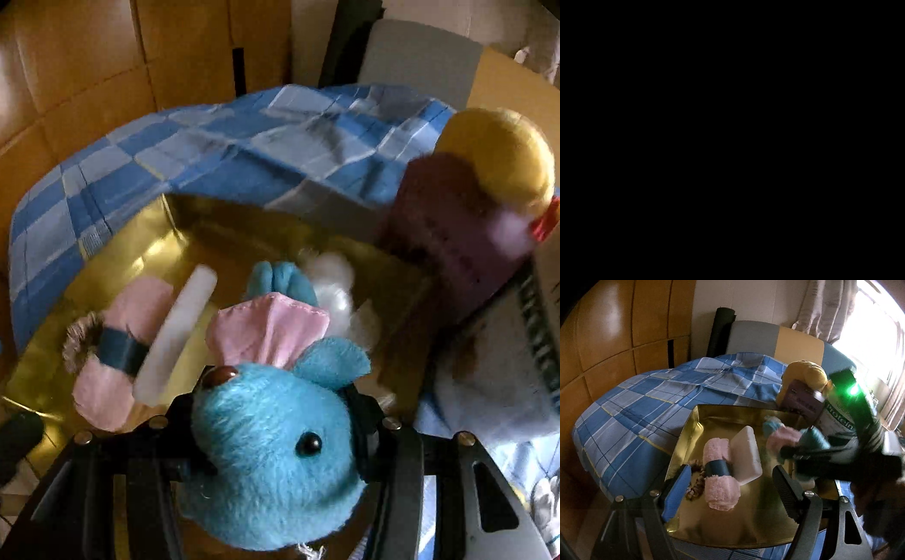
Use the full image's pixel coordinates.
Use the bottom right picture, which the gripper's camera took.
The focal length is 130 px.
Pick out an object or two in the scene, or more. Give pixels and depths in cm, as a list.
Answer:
- gold tray [689,430]: 27.0 cm

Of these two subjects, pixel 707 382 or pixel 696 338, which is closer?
pixel 707 382

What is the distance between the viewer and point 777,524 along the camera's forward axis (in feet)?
0.548

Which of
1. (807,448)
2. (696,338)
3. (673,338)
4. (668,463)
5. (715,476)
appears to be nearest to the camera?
(807,448)

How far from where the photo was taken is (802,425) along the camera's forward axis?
0.299 m

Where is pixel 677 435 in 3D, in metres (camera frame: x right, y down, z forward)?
(-0.125, 0.011, 0.294)

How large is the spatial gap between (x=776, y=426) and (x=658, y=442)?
0.848 feet

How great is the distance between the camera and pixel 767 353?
0.837m

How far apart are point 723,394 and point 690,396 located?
0.112 m

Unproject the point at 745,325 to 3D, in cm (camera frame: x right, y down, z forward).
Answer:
(10.7, -82.2, 79.3)

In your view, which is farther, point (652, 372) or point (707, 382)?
point (652, 372)

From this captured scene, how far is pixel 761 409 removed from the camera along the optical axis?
31.3 centimetres

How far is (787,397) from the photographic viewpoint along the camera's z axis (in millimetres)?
312

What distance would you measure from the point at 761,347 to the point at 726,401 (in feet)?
2.355

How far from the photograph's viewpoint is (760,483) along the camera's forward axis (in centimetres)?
22.3

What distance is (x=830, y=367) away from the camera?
2.379 feet

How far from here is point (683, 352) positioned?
108.2 centimetres

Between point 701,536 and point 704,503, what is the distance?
0.190 feet
